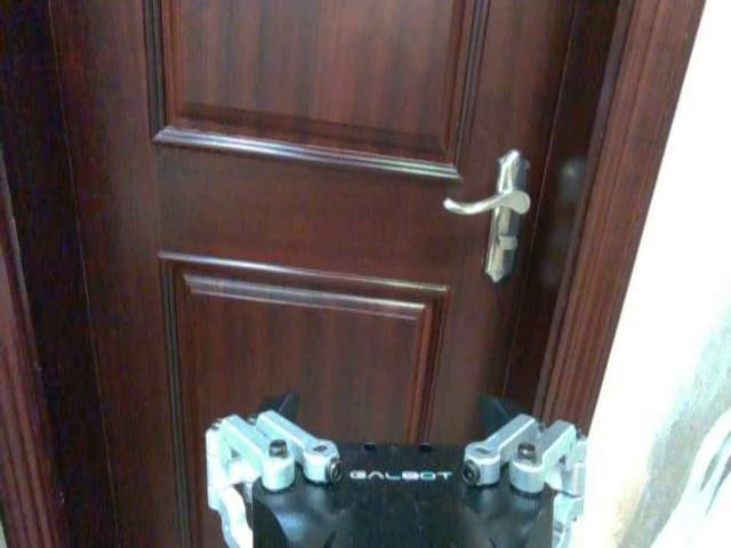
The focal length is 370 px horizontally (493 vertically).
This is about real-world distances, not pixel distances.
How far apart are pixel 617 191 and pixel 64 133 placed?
68.1 cm

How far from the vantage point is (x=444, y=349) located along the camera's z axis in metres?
0.574

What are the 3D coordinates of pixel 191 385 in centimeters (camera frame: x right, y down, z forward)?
(-28.6, 12.8, 59.5)

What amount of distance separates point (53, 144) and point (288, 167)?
0.953ft

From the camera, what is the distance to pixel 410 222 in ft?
1.722

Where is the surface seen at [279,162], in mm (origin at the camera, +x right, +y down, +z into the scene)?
(-123, -118, 505)

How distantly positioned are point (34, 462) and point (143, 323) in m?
0.181

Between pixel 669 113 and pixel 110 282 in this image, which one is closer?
pixel 669 113

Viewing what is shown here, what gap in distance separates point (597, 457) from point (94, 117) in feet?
2.488

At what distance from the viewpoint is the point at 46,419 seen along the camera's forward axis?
49.4 centimetres

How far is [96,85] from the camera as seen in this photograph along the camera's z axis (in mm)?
474

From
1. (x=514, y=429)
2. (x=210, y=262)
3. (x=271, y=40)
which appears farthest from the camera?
(x=210, y=262)

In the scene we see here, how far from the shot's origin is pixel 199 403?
0.604 meters

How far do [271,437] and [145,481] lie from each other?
64.6cm

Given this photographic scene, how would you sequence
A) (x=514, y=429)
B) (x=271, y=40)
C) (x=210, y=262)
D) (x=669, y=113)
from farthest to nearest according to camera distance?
(x=210, y=262), (x=271, y=40), (x=669, y=113), (x=514, y=429)

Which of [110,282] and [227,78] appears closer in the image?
[227,78]

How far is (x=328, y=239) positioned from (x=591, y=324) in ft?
1.138

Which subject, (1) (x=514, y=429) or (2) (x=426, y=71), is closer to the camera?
(1) (x=514, y=429)

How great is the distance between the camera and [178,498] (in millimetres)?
657

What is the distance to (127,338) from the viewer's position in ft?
1.875

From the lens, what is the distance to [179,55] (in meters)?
0.470

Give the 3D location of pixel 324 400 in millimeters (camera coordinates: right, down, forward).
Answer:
(-73, 147, 599)

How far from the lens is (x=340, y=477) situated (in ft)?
0.439
